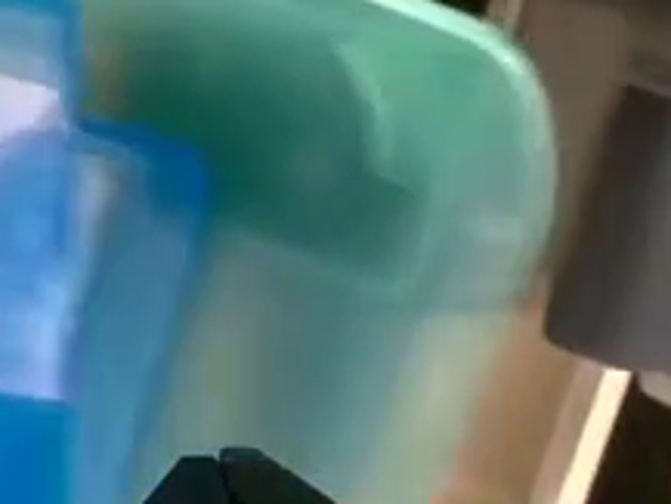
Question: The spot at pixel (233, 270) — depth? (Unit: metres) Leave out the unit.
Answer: 0.157

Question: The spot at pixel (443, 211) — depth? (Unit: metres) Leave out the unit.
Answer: 0.130

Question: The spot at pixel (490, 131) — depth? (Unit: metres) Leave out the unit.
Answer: 0.124

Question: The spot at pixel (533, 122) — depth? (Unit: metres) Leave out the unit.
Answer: 0.123

